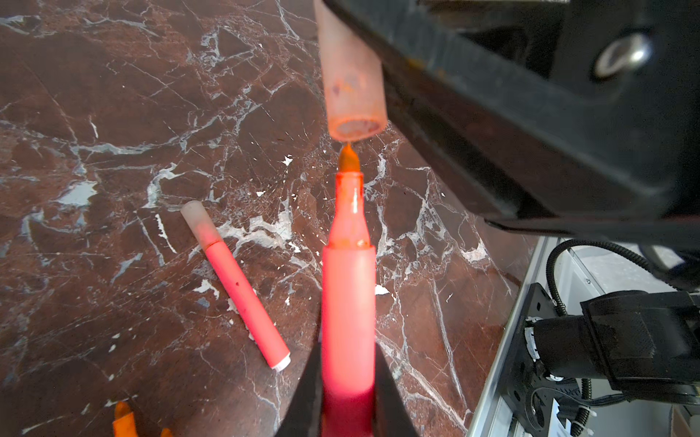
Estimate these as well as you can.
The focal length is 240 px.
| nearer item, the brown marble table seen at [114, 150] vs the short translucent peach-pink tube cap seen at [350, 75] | short translucent peach-pink tube cap |
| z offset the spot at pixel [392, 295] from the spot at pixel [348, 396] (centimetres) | 19.8 |
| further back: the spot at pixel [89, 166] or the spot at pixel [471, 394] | spot at pixel [471, 394] |
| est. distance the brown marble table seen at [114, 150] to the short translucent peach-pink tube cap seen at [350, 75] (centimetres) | 22.3 |
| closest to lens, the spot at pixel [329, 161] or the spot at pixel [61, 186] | spot at pixel [61, 186] |
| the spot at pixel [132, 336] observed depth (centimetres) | 15.2 |
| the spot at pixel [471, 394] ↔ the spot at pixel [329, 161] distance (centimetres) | 28.2 |
